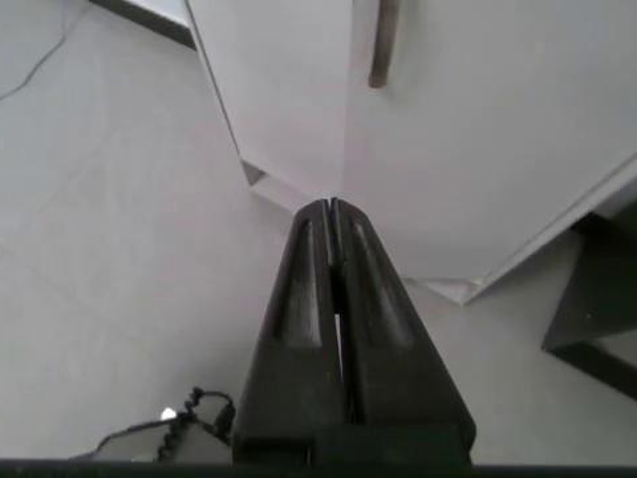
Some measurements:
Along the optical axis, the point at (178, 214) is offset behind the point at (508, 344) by 15.5 centimeters.
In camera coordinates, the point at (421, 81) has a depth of 42.1 centimeters.
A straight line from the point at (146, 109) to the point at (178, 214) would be 35.3 centimeters long.
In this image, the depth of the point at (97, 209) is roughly 108.5 centimeters.
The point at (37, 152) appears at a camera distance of 117.0 centimeters.
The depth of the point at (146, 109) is 118.6 centimeters.
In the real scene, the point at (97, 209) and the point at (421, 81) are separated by 94.5 centimeters, point to point.
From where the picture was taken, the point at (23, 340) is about 99.6 centimeters away.
